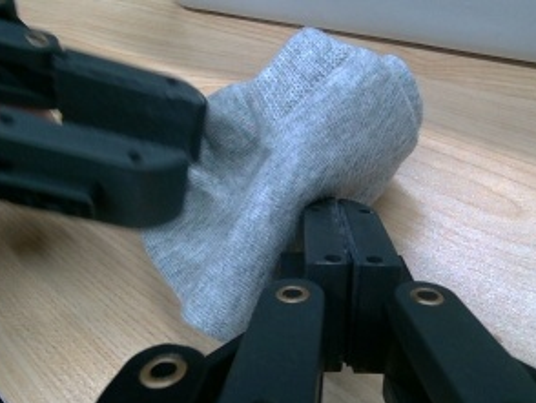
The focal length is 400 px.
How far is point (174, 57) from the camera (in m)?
0.22
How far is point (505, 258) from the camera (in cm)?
11.4
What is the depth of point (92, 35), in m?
0.26
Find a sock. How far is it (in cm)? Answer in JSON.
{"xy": [301, 155], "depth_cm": 8.2}
